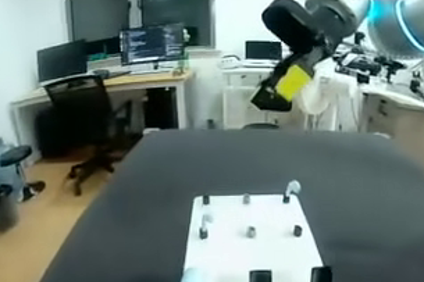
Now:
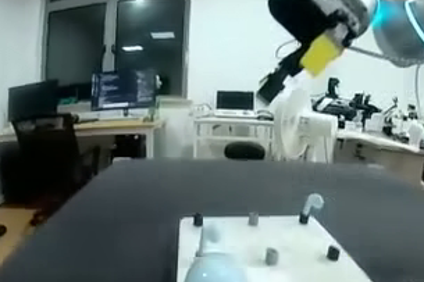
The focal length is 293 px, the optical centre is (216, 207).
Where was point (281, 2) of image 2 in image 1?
[270, 18]
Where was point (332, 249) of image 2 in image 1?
[297, 227]
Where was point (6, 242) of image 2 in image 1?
[45, 197]
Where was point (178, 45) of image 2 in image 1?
out of view
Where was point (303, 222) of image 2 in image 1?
[286, 202]
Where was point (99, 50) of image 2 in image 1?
[125, 5]
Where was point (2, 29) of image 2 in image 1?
out of view
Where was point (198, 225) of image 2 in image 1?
[205, 204]
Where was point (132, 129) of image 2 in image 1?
[163, 83]
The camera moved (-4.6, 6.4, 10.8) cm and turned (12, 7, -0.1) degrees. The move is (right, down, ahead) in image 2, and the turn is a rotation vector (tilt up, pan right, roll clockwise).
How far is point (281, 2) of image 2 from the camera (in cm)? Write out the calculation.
In image 1: (270, 18)
Lens distortion: too large to triangulate
Depth ≈ 29.5 cm
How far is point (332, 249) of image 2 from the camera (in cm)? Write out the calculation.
In image 1: (297, 227)
Lens distortion: too large to triangulate
Depth ≈ 24.8 cm
